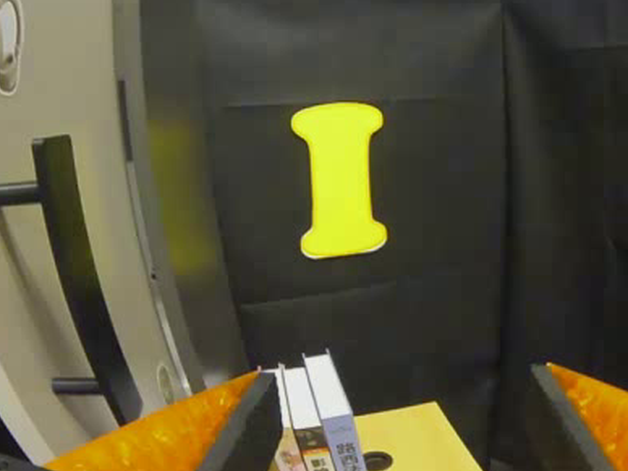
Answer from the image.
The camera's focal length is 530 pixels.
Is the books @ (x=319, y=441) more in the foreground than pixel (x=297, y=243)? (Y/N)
Y.
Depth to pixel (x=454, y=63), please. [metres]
The range from the camera to pixel (x=454, y=63) is 1.011 metres.
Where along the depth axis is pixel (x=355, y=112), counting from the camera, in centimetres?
From where the picture was taken, pixel (x=355, y=112) is about 99.6 centimetres away.
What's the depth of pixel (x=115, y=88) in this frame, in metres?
Along the camera's viewing axis, pixel (x=115, y=88) is 0.387 metres out.
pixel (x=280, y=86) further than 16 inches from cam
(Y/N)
Y.
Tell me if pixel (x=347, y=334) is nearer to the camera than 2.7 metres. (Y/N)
Y.
